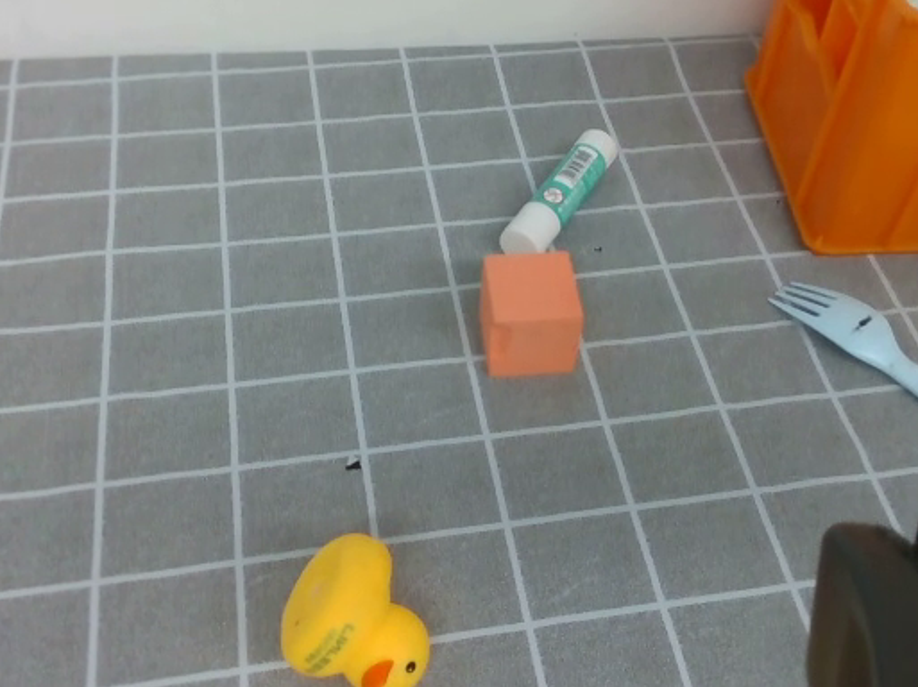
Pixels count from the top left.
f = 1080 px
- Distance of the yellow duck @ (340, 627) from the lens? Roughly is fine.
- around 339 millimeters
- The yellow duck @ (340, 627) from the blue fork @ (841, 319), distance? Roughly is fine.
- around 259 millimeters
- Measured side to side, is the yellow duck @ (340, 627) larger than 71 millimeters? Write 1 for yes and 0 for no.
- 0
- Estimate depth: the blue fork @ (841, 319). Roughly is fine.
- around 471 millimeters
